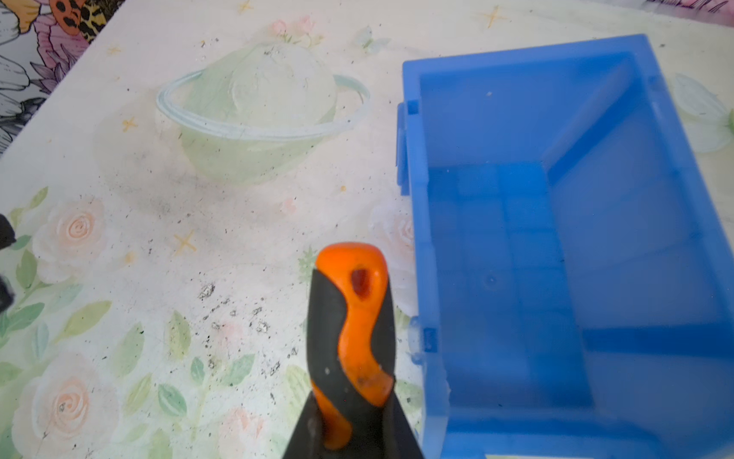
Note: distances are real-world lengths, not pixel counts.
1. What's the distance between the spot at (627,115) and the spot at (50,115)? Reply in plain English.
Between the spot at (627,115) and the spot at (50,115), the distance is 62.1 centimetres.
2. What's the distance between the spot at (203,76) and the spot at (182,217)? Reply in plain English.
Between the spot at (203,76) and the spot at (182,217), the distance is 18.3 centimetres.
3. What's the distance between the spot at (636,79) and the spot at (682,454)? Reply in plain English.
Between the spot at (636,79) and the spot at (682,454), the distance is 20.2 centimetres.
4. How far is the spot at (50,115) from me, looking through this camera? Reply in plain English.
From the viewpoint of this photo, the spot at (50,115) is 37.1 centimetres away.
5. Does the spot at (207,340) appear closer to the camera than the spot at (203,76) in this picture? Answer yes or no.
Yes.
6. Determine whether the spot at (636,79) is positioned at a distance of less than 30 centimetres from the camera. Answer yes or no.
Yes.
